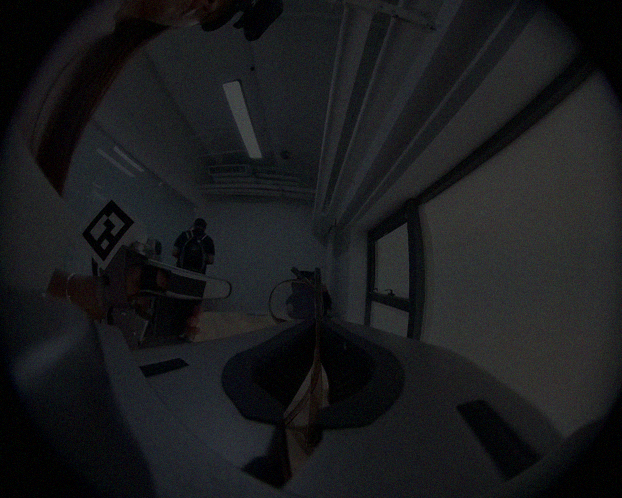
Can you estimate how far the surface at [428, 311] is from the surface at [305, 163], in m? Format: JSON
{"estimate_m": 3.02}
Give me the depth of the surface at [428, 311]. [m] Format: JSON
{"estimate_m": 0.87}
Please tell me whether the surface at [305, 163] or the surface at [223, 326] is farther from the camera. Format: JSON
{"estimate": "surface at [305, 163]"}
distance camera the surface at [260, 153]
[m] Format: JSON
{"estimate_m": 1.93}
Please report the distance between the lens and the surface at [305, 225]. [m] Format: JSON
{"estimate_m": 3.06}
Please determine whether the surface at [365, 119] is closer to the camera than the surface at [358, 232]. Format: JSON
{"estimate": true}
